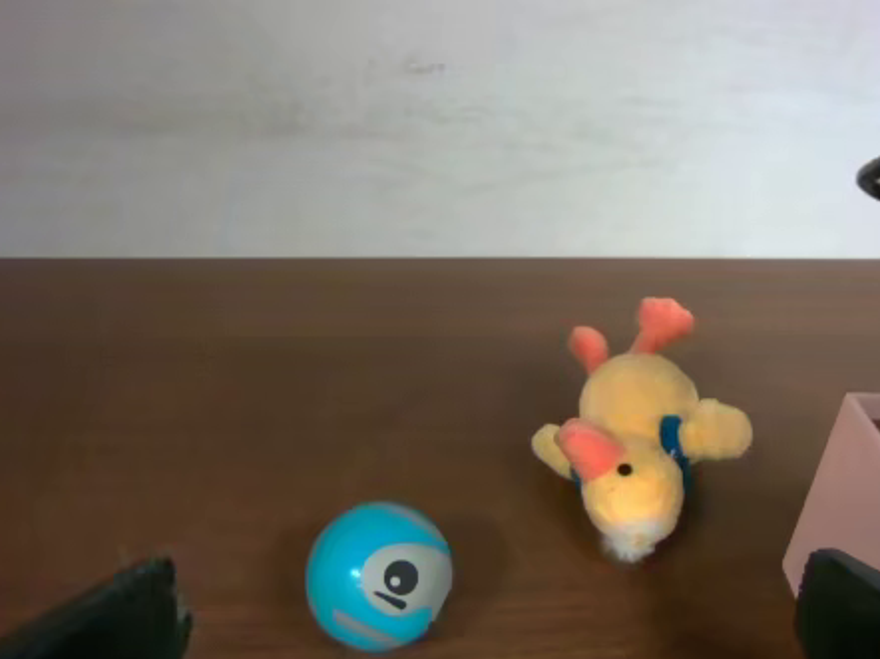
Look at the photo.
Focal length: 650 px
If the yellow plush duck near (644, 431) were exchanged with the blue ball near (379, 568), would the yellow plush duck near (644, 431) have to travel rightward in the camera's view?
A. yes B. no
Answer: B
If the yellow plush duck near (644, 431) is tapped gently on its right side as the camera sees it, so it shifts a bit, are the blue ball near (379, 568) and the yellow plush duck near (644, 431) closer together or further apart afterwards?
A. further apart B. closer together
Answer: B
